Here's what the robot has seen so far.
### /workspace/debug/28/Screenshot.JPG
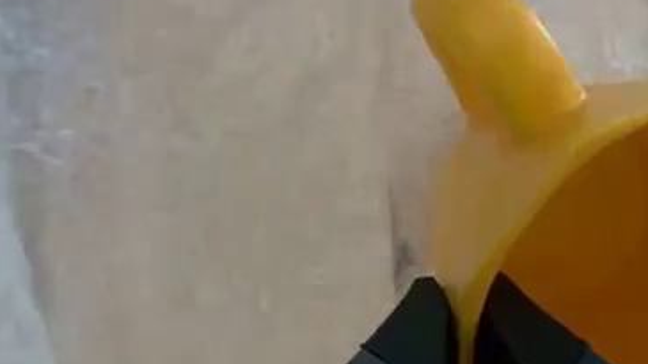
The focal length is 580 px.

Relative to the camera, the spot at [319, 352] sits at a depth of 0.206 m.
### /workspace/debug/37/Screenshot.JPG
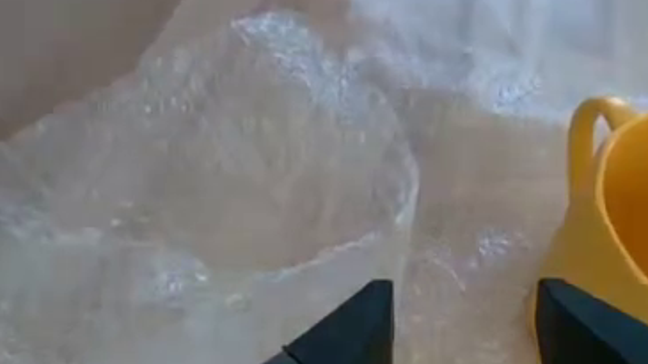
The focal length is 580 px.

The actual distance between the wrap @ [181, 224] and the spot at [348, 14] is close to 0.174 m.
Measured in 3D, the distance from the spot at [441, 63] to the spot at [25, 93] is 0.217 m.
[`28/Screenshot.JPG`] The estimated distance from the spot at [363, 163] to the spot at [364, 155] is 0.003 m.
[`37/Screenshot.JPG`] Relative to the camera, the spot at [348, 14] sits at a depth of 0.367 m.
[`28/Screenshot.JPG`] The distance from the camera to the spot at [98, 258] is 0.213 m.
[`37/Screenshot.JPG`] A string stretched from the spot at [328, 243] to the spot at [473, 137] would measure 0.105 m.
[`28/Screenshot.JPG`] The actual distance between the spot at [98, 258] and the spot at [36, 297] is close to 0.026 m.
